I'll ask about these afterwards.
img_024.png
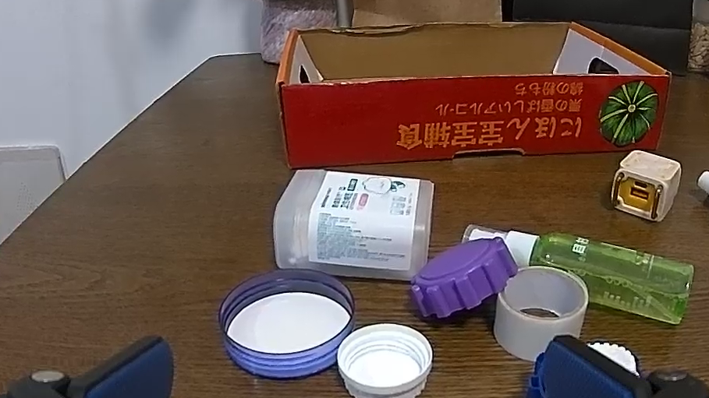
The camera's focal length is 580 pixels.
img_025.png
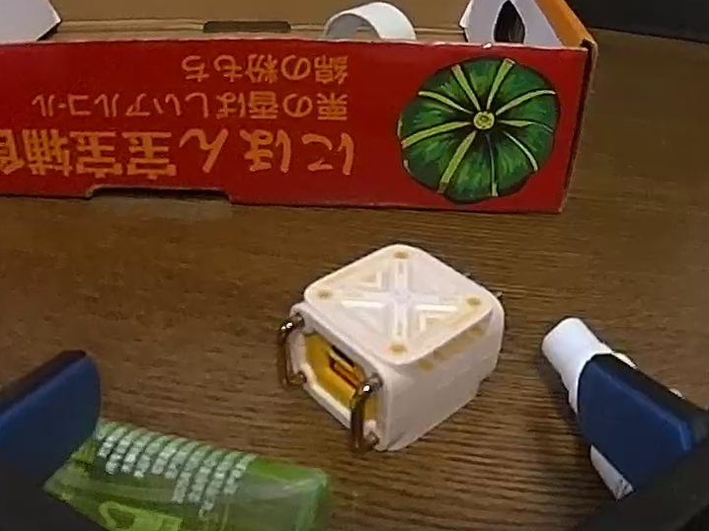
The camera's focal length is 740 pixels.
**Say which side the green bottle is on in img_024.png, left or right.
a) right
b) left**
a

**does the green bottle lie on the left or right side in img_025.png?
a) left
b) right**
a

